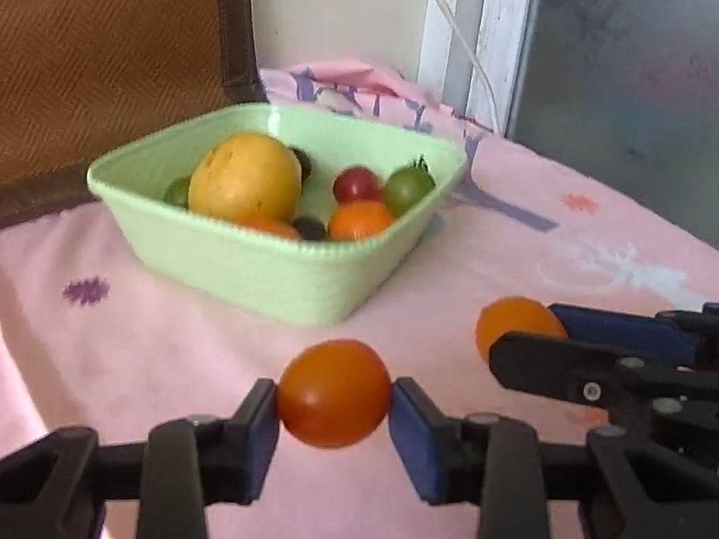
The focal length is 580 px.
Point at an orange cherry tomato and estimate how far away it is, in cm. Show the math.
Position in the image: (334, 391)
Opposite edges: (333, 340), (333, 447)
Span in pixels = 447 - 340 = 107 px
Physical span: about 2.8 cm
Depth = focal length * physical span / span in pixels = 580 * 2.8 / 107 = 15.2 cm
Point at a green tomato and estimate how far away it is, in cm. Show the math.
Position in the image: (412, 181)
Opposite edges: (384, 204), (428, 171)
Span in pixels = sqrt((428 - 384)^2 + (204 - 171)^2) = 55 px
Physical span: about 3.0 cm
Depth = focal length * physical span / span in pixels = 580 * 3.0 / 55 = 31.6 cm
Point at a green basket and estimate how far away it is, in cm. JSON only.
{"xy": [282, 279], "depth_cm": 24.7}
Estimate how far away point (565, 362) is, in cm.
15.9
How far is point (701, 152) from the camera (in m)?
0.46
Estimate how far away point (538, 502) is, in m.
0.07
